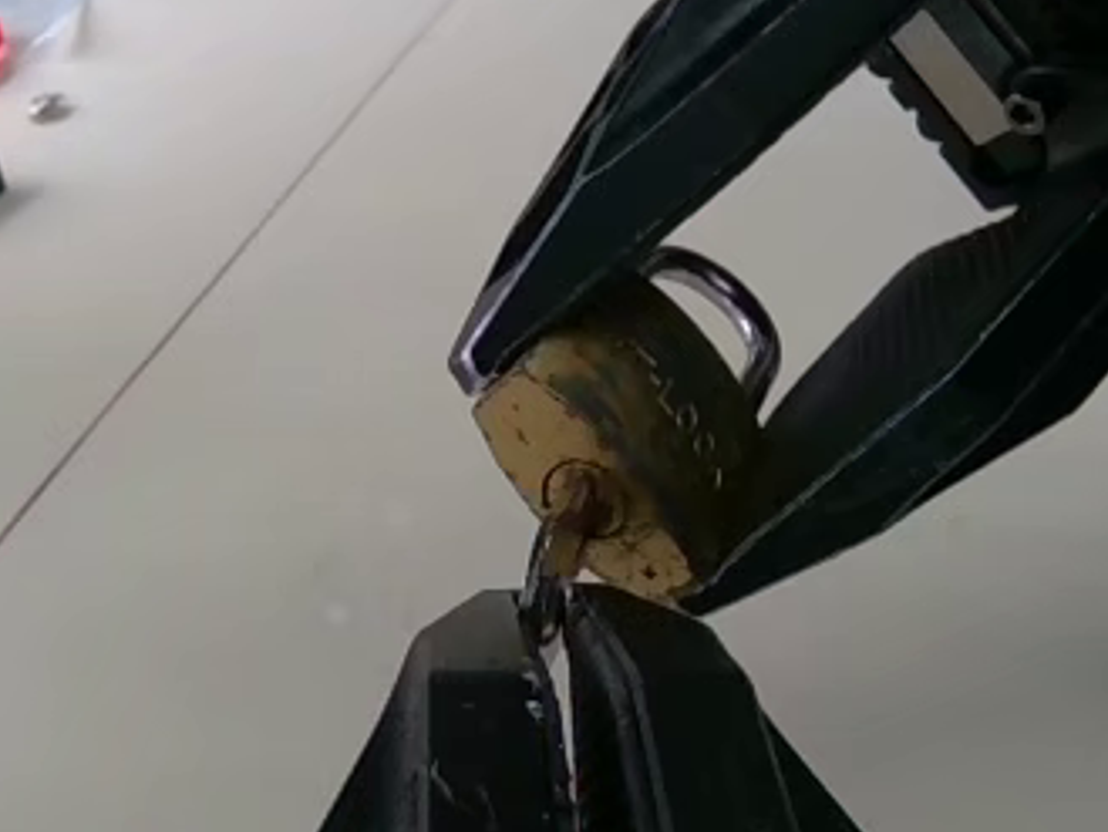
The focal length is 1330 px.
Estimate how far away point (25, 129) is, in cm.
52.6
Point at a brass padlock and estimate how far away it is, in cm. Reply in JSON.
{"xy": [628, 402], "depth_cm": 11.3}
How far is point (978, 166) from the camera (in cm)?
13.6
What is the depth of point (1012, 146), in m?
0.133
